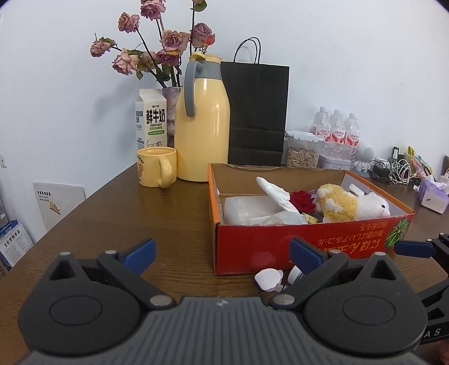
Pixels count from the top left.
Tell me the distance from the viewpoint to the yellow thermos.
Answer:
0.459 m
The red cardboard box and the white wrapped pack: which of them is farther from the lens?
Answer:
The white wrapped pack
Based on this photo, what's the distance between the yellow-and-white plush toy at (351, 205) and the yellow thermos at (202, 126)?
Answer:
0.345 m
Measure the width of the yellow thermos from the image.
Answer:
0.132 m
